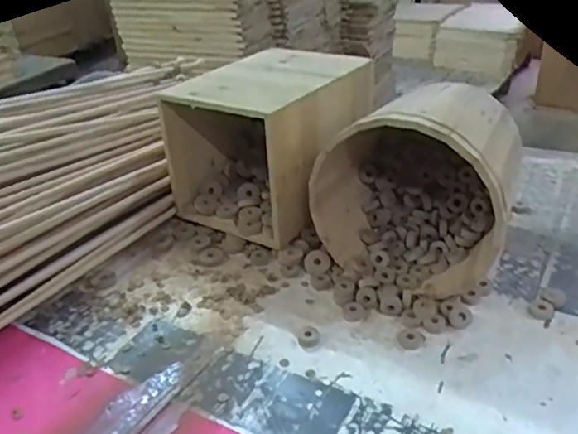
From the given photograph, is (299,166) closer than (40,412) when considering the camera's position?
No

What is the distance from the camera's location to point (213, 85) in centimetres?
76.1

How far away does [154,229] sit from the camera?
2.751 ft

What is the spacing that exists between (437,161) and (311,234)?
0.648 feet

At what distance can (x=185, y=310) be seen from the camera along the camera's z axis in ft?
2.316

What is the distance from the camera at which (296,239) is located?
0.780 meters

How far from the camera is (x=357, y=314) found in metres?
0.667

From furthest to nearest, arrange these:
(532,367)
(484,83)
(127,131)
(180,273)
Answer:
(484,83), (127,131), (180,273), (532,367)

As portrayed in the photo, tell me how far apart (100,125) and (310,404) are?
562mm

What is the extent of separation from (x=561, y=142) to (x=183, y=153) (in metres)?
1.841

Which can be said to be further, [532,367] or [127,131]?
[127,131]

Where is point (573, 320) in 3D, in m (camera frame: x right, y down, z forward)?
(0.319, 0.116, 0.628)

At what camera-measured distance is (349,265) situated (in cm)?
70.9

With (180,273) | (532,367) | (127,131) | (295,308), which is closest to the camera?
(532,367)

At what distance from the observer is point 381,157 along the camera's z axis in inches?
30.40

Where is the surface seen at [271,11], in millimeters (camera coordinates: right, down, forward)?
(-43, -492, 1340)

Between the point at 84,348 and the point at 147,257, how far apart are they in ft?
0.583

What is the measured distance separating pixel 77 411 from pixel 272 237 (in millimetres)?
316

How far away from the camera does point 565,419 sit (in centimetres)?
52.6

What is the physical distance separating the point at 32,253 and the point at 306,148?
1.234 feet

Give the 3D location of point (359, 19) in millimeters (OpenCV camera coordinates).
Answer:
(217, -604, 1716)

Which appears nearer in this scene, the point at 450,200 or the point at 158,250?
the point at 450,200

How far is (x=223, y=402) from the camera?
57.8cm
